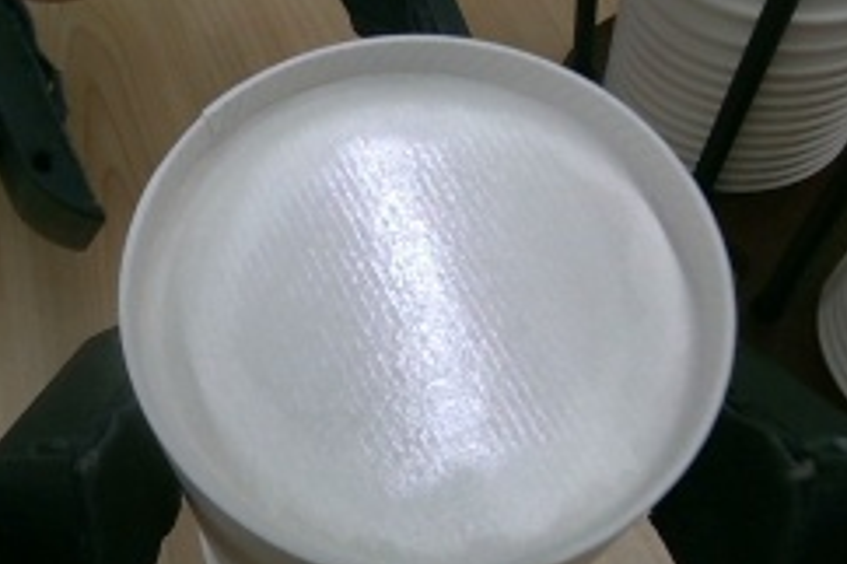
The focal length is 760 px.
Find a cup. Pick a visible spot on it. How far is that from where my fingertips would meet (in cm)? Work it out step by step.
Where the fingertips would meet: pixel (401, 373), depth ~ 11.2 cm
Cup: pixel (428, 292), depth ~ 7.8 cm
Forward = object depth - fingertip depth = 7.8 - 11.2 = -3.4 cm
Right of the fingertips ~ 0.0 cm
Down from the fingertips ~ -1.0 cm
Straight-line distance = sqrt(forward**2 + right**2 + down**2) = sqrt((-3.4)**2 + 0.0**2 + (-1.0)**2) = 3.5 cm
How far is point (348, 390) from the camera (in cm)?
7.4
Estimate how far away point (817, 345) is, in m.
0.203
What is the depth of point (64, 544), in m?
0.068
